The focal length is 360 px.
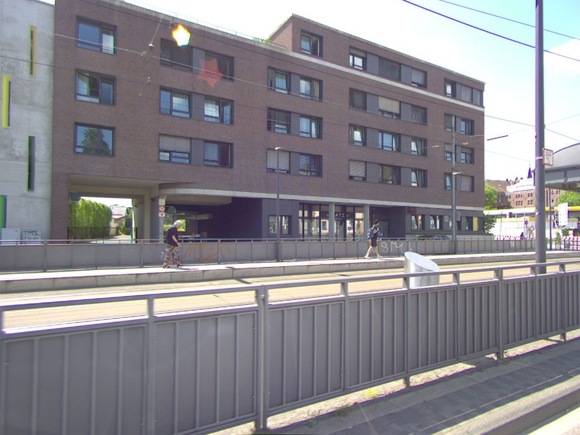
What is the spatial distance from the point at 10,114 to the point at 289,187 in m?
17.1

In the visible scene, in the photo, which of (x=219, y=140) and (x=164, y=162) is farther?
(x=219, y=140)

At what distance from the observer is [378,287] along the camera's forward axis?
989cm

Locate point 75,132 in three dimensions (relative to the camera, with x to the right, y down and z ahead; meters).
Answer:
(-12.21, -4.66, 20.08)

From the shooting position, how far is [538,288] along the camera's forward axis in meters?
4.34

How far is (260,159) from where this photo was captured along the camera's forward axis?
25689 mm

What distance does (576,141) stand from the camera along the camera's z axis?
7.13 m

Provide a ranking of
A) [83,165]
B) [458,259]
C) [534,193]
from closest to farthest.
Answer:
[534,193] → [458,259] → [83,165]

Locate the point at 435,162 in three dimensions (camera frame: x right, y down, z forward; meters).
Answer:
(14.50, -5.27, 35.93)

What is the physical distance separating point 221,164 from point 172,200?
8962 mm

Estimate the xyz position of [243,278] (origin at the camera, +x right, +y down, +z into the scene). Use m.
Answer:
(-1.49, 1.86, 11.33)

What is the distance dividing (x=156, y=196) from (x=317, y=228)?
13.5m

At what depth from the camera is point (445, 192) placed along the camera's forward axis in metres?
36.5

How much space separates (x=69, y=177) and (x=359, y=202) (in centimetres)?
2321

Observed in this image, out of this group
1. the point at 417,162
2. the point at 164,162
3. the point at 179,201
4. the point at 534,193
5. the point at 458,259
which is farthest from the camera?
the point at 417,162

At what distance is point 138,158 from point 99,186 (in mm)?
6438

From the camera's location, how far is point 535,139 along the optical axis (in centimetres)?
469

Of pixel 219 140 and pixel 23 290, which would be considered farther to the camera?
pixel 219 140

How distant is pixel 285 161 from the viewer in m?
27.0

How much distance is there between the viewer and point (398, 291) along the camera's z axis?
886 cm

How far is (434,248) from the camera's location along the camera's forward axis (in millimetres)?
20688

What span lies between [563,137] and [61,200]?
70.8 ft

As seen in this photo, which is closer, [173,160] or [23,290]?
[23,290]
